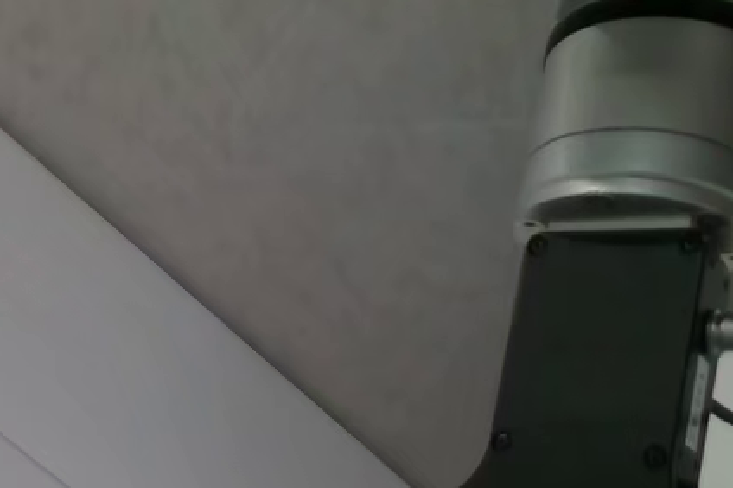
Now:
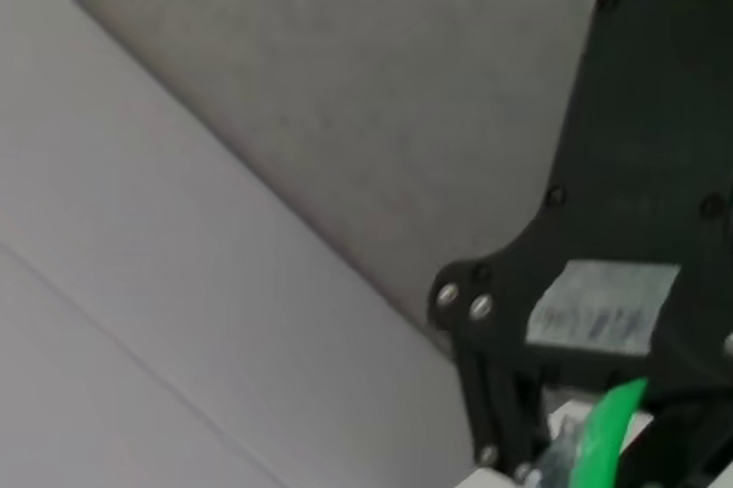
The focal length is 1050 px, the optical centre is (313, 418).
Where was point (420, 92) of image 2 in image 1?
[358, 217]
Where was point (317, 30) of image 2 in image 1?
[254, 161]
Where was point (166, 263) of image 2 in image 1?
[110, 396]
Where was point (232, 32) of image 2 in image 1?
[171, 164]
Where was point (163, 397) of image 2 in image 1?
out of view
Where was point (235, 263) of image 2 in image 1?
[180, 391]
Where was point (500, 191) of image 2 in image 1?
[440, 309]
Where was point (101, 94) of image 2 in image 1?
[40, 228]
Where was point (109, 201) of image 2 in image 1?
[50, 336]
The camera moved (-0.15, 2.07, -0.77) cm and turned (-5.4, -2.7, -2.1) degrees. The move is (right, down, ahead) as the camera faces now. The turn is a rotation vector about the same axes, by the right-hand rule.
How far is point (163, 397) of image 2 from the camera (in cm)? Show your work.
Same point in image 1: out of view, so can't triangulate
Depth ≈ 67.2 cm
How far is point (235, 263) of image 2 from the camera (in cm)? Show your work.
Same point in image 1: (180, 391)
Lens distortion: small
Corrected for the turn = (180, 391) rotated by (5.4, 2.7, 2.1) degrees = (232, 288)
Shift in y = 288 - 263 = 25 px
Pixels from centre = 288 - 418 = -130 px
Depth = (focal length × move down - pixels from centre × move ahead) / shift = (1050 × 2.07 - (-130) × (-0.77)) / 25 = (2173.5 - 100.1) / 25 = 2073.4 / 25 = 82.9 cm
